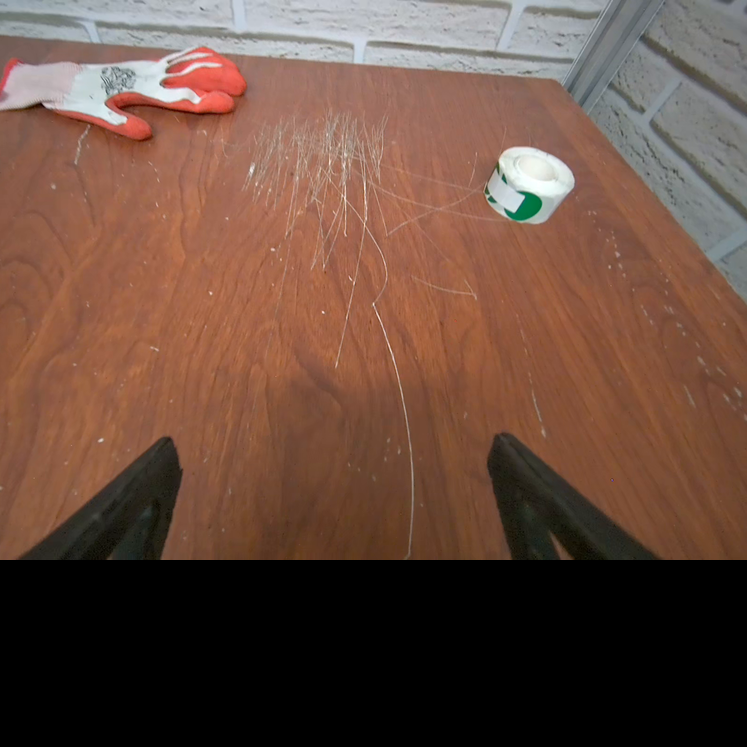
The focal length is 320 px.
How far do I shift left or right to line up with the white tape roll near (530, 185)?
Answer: Should be 14.2 cm to the right.
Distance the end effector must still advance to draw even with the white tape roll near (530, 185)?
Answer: I'd say 16.3 cm.
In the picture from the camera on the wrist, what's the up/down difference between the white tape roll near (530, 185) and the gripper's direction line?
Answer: Just 3.9 cm up.
